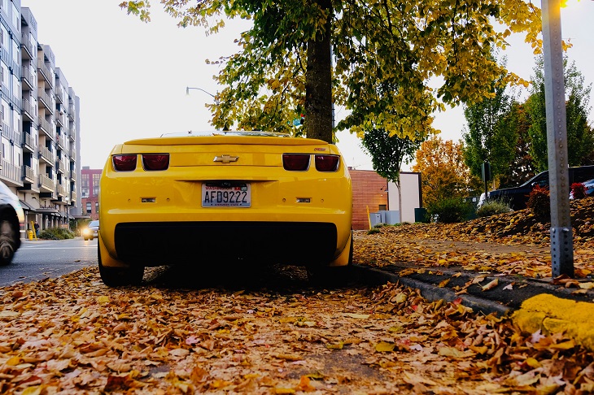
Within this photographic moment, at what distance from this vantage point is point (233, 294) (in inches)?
164

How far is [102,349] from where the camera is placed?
2525 millimetres

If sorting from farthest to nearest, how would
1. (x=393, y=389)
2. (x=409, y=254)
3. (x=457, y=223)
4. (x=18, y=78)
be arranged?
(x=18, y=78) → (x=457, y=223) → (x=409, y=254) → (x=393, y=389)

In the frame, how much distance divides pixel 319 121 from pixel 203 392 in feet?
18.2

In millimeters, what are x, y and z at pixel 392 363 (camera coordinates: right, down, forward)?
(455, 792, 2334)

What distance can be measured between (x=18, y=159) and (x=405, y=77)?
3897 centimetres

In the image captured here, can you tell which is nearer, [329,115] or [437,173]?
[329,115]

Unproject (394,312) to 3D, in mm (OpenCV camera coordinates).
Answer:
(696, 824, 3508)

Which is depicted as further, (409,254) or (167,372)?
(409,254)

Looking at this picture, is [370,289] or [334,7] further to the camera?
[334,7]

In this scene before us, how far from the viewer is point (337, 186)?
4086 millimetres

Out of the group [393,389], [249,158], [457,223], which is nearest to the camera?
[393,389]

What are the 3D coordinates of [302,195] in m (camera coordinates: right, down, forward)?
(0.04, -0.02, 4.00)

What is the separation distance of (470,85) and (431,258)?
360 centimetres

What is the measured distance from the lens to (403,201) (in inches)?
1497

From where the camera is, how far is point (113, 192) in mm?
3959

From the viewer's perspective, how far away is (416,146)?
26.2 m

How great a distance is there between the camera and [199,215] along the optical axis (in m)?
3.89

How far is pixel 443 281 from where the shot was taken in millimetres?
3547

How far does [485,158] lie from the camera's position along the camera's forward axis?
95.5 feet

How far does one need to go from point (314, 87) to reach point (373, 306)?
4.23 metres

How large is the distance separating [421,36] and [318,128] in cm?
204

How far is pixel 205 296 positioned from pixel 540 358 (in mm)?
2679
